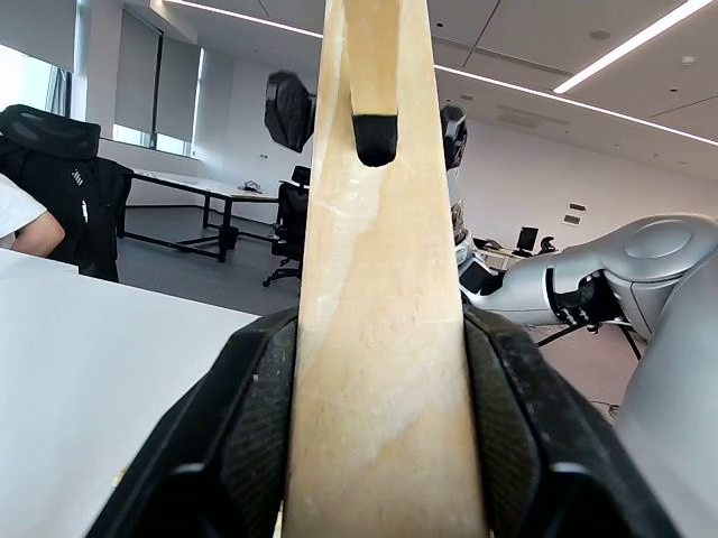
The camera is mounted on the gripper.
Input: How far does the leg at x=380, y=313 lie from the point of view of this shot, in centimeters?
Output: 8.1 cm.
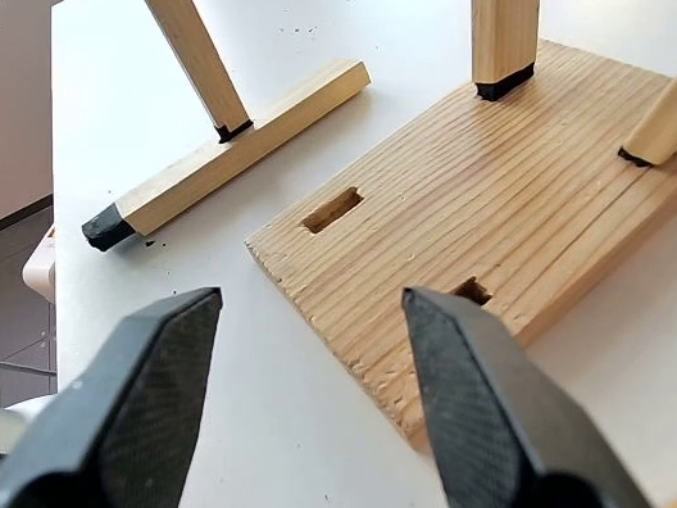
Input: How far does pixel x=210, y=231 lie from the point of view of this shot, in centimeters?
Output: 25.7 cm.
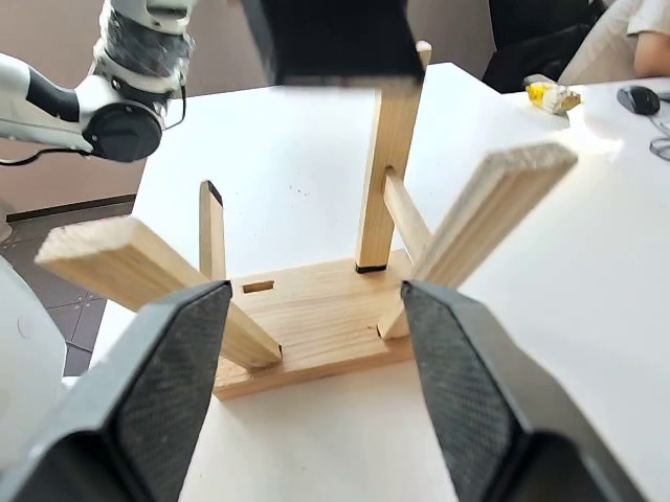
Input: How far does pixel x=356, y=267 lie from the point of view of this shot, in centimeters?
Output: 36.8 cm.
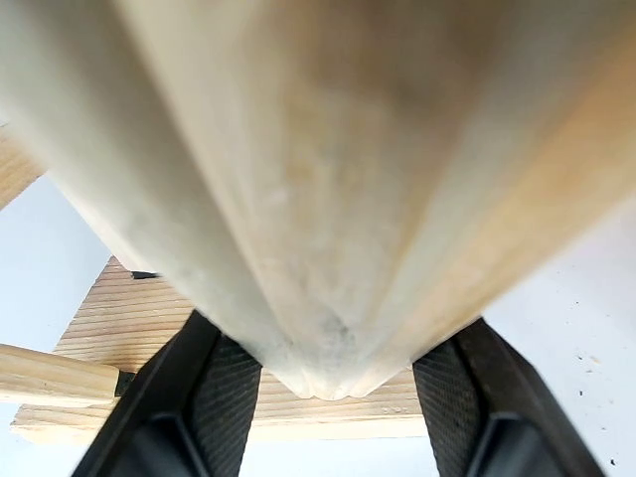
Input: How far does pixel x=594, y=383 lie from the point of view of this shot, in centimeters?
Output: 16.5 cm.
